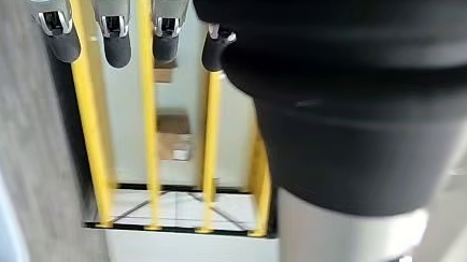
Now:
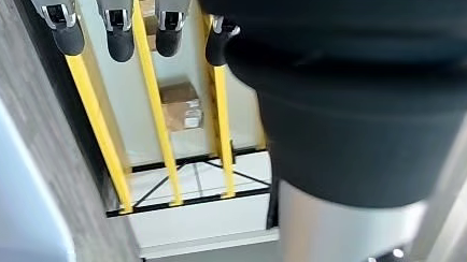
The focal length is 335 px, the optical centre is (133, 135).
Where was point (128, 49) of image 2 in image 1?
moved
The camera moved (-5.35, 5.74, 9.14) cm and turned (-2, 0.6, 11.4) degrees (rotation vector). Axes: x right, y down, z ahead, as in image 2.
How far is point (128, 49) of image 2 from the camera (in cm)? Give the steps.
In image 1: it moved, so can't triangulate
Estimated depth ≈ 19.2 cm
